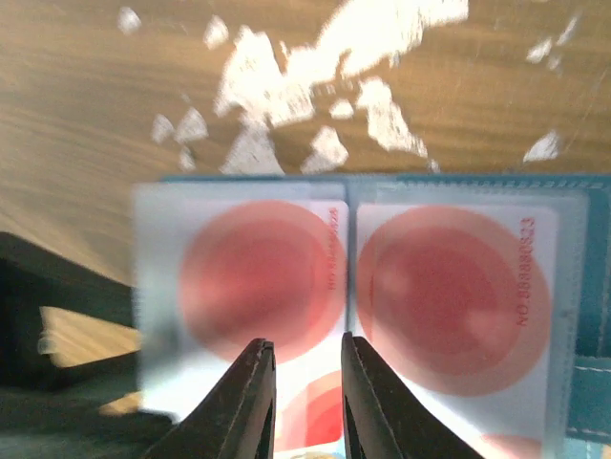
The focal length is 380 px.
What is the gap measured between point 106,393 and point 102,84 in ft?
0.460

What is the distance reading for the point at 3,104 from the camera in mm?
218

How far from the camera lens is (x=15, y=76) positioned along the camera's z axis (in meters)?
0.210

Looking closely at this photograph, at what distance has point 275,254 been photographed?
118 mm

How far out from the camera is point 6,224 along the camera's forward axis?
23.0 cm

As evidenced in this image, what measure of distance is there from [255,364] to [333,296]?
45 millimetres

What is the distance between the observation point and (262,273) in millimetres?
117

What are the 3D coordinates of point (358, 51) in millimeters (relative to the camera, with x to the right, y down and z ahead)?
(17, -59, 123)

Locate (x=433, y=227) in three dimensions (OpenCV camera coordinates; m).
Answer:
(0.035, -0.001, 0.102)

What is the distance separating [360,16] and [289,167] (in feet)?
0.181

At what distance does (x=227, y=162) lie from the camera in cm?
15.0

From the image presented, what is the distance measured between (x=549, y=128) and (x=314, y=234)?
73 mm

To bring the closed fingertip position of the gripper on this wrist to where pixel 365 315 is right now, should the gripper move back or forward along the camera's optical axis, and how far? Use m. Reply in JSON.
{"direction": "forward", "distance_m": 0.021}

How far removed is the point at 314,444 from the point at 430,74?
0.129 m

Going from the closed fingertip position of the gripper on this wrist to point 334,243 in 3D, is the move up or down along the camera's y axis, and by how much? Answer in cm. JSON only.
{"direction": "up", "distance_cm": 2.9}

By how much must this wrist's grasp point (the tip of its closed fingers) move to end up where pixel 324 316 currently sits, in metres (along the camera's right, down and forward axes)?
(0.005, -0.006, 0.023)

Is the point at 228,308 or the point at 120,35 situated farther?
the point at 120,35

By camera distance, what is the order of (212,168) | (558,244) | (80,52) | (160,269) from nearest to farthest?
(558,244)
(160,269)
(212,168)
(80,52)

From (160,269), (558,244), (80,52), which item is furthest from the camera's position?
(80,52)

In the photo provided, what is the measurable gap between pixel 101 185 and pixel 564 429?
0.670 ft

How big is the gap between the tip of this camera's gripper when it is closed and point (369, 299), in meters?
0.030

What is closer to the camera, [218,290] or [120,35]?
[218,290]

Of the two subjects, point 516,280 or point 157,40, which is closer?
point 516,280

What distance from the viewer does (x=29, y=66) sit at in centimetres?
20.3

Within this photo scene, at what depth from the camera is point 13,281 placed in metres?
0.109

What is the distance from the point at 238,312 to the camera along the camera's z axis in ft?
0.381

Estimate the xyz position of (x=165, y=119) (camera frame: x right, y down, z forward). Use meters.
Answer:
(-0.062, -0.049, 0.163)
